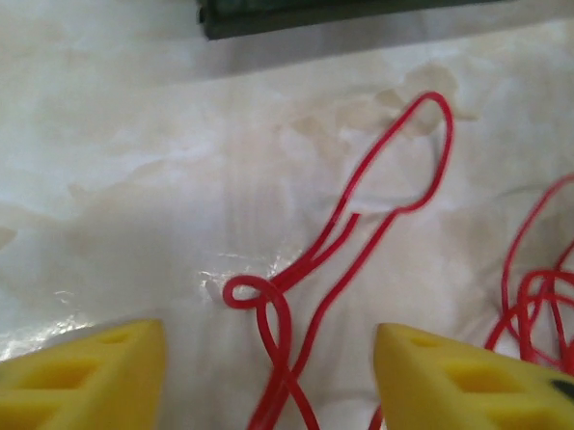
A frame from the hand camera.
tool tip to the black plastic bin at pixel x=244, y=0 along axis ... 3.3 cm
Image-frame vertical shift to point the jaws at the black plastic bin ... up
